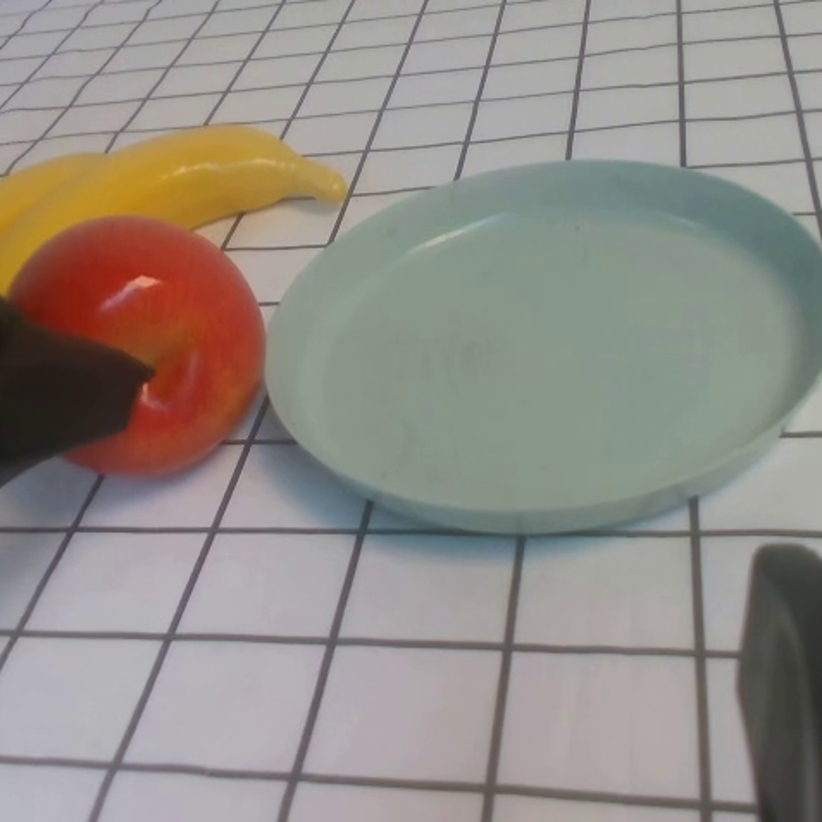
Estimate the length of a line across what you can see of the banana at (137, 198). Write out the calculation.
Physical size ≈ 13.1 cm
Endpoints: (3, 235), (299, 155)
Size in the image = √((299 - 3)² + (235 - 155)²) = 307 px
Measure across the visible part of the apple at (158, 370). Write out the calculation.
Physical size ≈ 8.3 cm
Endpoints: (103, 217), (192, 463)
Size in the image = √((192 - 103)² + (463 - 217)²) = 262 px
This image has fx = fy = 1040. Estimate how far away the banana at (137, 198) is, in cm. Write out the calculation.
Distance from the camera = focal length × physical size / size in the image = 1040 × 13.1 / 307 = 44.4 cm
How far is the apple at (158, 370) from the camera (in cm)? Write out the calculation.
Distance from the camera = focal length × physical size / size in the image = 1040 × 8.3 / 262 = 32.9 cm
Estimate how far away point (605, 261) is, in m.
0.396
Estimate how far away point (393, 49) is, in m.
0.602
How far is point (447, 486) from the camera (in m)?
0.323
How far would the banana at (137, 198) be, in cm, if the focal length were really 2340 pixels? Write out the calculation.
Distance from the camera = focal length × physical size / size in the image = 2340 × 13.1 / 307 = 99.9 cm
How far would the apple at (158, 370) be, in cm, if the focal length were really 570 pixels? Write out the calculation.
Distance from the camera = focal length × physical size / size in the image = 570 × 8.3 / 262 = 18.1 cm
